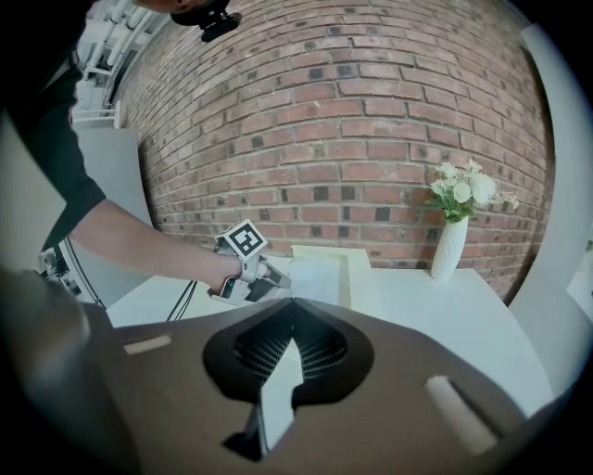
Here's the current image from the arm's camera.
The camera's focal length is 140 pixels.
### Can you tell how far the paper at pixel <315, 277> is from the camera?
39.8 cm

### Camera-wise, point <275, 214> or the brick wall at pixel <352, 121>, which is closer?
the brick wall at pixel <352, 121>

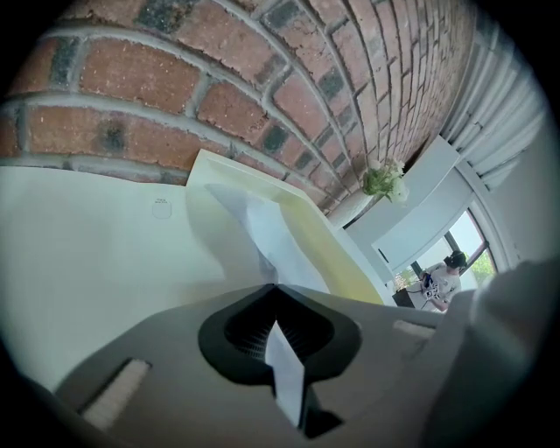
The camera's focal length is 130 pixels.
### Can you tell how far the cream box wall at pixel <329, 241> is from the camera?
22.0 cm

### Camera-wise, point <325, 212> or point <212, 136>, which is closer?
point <212, 136>

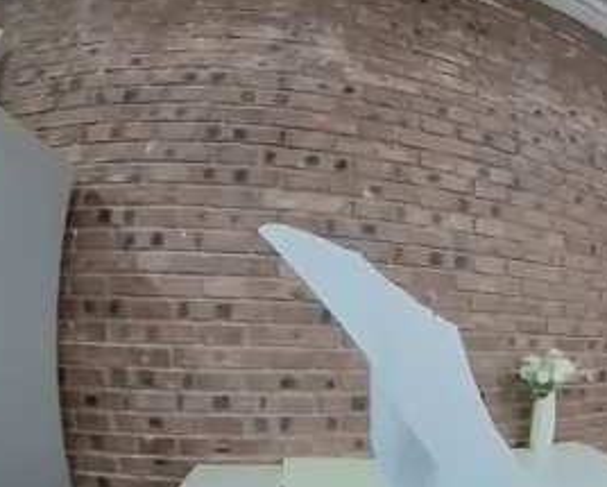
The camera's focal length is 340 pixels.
### Can you tell how far point <343, 447> is from the camera?
82.9 cm

### Camera-wise, point <186, 71> or point <281, 291>, which is closer?
point <281, 291>

